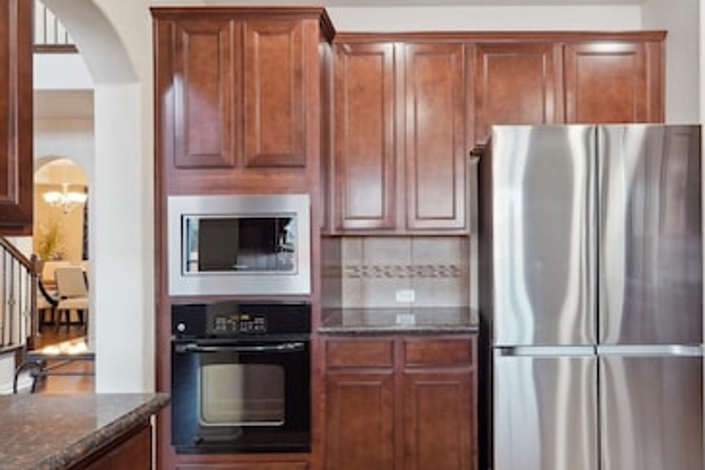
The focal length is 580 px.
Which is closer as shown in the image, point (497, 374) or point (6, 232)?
point (6, 232)

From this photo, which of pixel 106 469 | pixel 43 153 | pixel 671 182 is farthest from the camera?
pixel 43 153

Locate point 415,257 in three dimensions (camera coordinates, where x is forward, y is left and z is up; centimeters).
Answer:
(359, -40, -14)

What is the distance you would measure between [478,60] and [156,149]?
175 cm

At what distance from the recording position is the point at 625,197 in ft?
7.74

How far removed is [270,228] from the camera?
9.67ft

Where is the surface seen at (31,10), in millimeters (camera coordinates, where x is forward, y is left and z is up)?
(1606, 787, 562)

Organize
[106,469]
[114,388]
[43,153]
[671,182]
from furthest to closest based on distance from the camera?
[43,153]
[114,388]
[671,182]
[106,469]

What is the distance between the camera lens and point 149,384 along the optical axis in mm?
2953

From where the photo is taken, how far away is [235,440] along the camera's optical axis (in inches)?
116

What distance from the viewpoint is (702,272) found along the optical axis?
235 cm

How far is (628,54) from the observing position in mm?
3089

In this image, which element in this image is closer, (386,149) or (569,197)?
(569,197)

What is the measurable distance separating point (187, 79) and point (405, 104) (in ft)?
3.68

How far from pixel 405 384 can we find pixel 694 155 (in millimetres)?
1694

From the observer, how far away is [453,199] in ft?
10.6

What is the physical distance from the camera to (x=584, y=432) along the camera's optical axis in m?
2.40

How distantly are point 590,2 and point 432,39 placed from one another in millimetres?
1015

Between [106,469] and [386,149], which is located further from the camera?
[386,149]

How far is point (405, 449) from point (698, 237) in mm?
1684

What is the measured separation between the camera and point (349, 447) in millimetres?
2888

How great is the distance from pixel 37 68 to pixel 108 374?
3.46 metres

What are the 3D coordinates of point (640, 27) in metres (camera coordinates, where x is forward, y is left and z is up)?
(3.31, -1.74, 1.25)
